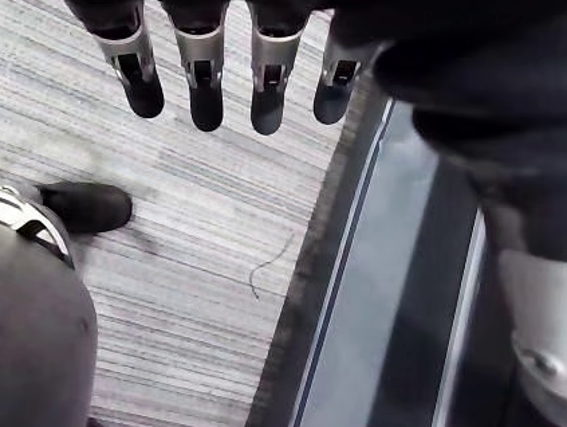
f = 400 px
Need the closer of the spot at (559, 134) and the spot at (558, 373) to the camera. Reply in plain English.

The spot at (559, 134), by the look of it.

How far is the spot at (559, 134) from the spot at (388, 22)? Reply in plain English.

It's about 31mm.

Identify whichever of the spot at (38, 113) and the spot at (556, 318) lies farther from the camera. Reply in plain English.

The spot at (38, 113), by depth.

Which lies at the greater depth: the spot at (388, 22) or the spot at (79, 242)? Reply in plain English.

The spot at (79, 242) is deeper.

